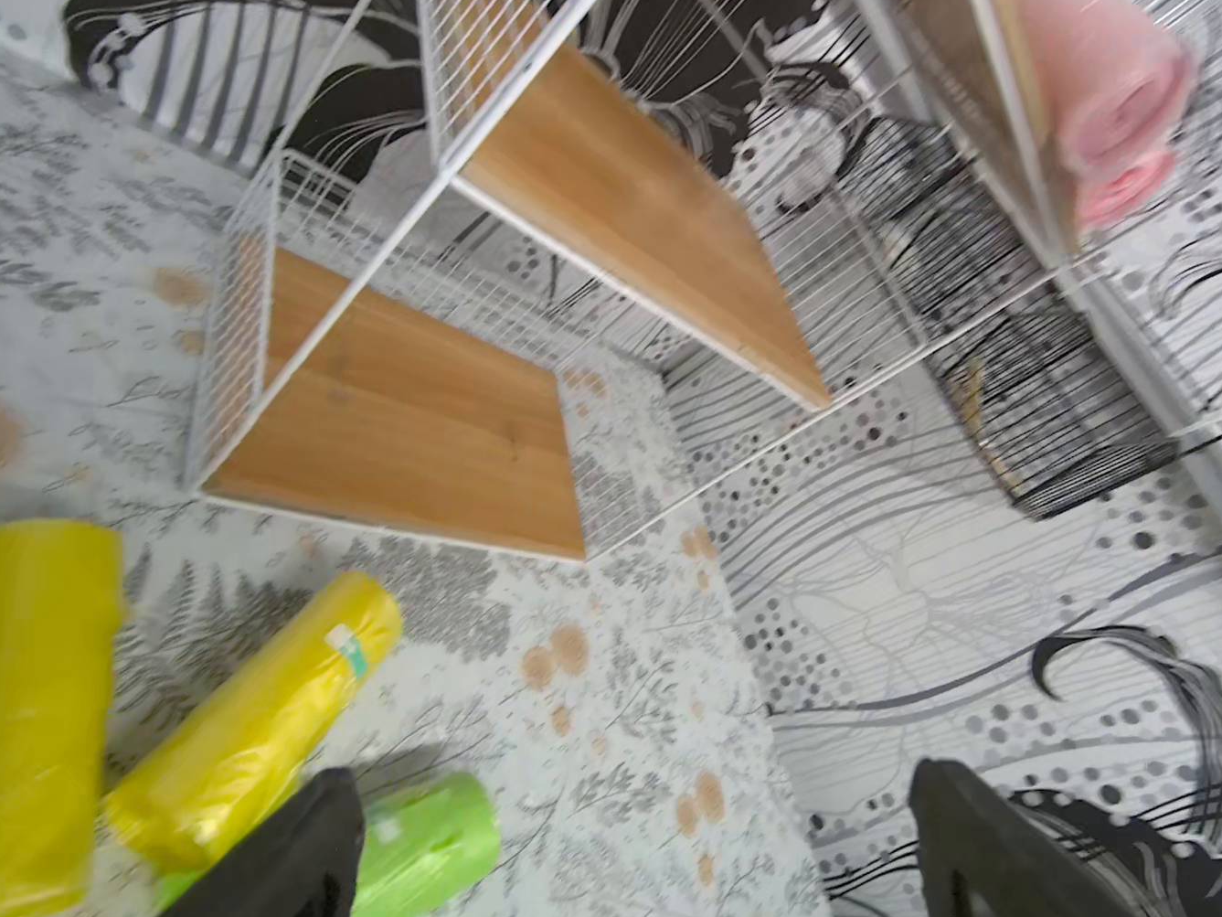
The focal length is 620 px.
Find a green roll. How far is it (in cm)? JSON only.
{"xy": [419, 847], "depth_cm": 29.5}
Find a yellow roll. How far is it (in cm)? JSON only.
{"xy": [256, 721], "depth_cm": 26.9}
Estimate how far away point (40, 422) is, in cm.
29.9
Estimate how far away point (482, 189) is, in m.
0.23
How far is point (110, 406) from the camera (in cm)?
32.5
